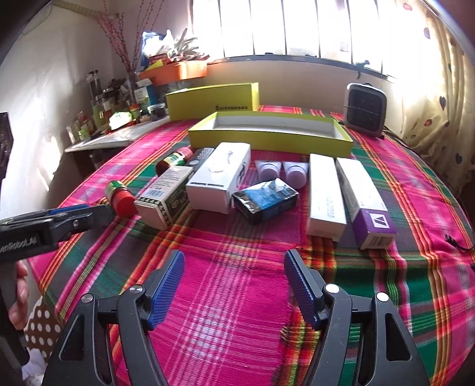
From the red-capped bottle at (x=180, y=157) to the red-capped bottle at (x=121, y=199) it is 3.9 inches.
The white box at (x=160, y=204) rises 1.2 inches from the table.
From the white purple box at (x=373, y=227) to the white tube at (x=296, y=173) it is 3.9 inches.
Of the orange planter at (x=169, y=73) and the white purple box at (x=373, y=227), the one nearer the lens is the white purple box.
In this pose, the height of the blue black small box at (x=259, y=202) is 0.7 inches.
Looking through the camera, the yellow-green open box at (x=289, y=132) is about 10.0 inches away.
